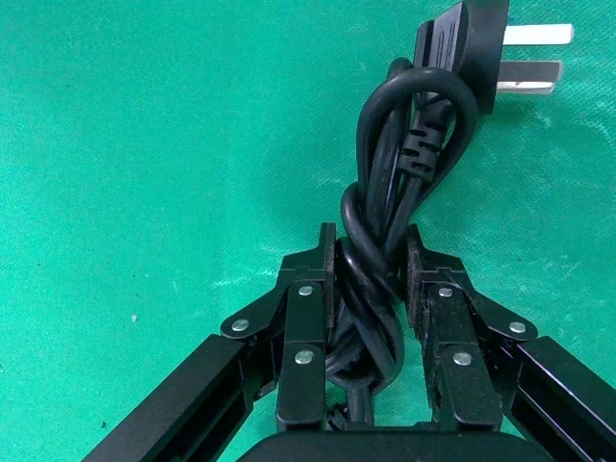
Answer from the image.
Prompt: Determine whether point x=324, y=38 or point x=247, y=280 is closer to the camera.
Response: Point x=324, y=38.

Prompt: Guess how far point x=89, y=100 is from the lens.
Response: 18.1 cm.

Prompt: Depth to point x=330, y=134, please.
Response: 16.3 cm.

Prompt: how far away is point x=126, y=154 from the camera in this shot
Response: 18.4 cm.

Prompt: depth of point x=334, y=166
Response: 16.6 cm.

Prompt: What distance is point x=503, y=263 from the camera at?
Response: 16.4 cm.

